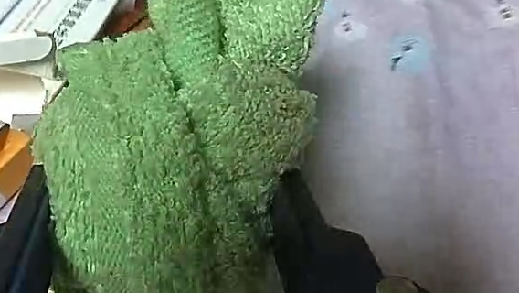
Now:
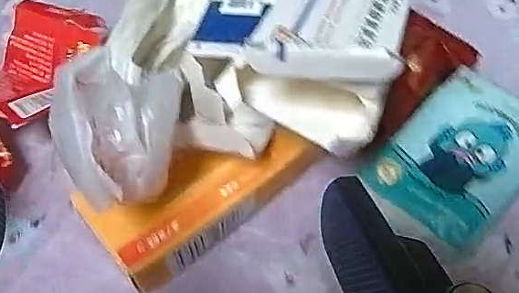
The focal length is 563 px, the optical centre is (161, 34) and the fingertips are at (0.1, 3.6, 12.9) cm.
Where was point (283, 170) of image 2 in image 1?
[14, 158]
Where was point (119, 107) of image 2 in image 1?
out of view
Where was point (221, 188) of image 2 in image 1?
out of view
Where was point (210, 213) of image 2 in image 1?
out of view
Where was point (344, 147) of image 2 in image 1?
[23, 123]
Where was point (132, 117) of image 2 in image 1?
out of view
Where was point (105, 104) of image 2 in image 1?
out of view
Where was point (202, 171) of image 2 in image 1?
out of view
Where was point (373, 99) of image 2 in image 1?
[51, 77]
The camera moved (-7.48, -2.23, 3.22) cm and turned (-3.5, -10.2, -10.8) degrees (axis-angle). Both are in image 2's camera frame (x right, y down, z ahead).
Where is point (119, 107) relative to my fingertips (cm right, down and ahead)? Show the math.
Match in image 1: out of view, so can't triangulate
Estimated depth ≈ 17.3 cm
Right of the camera = (x - centre x) × depth / focal length = (119 - 161) × 17.3 / 563 = -1.3 cm
Down from the camera = (y - centre y) × depth / focal length = (107 - 34) × 17.3 / 563 = 2.2 cm
From the fingertips = (right, down, depth) - fingertips = (-1.3, 2.2, 17.3) - (0.1, 3.6, 12.9) = (-1.4, -1.4, 4.4) cm
Would closing now pinch that exact spot? no
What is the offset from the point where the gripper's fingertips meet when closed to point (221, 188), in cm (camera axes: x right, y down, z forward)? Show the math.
Match in image 1: out of view, so can't triangulate
Estimated depth ≈ 20.7 cm
Right of the camera ≈ 2.3 cm
Down from the camera ≈ 5.8 cm
From the fingertips = (right, down, depth) - fingertips = (2.3, 5.8, 20.7) - (0.1, 3.6, 12.9) = (2.2, 2.2, 7.8) cm
Would closing now pinch that exact spot? no
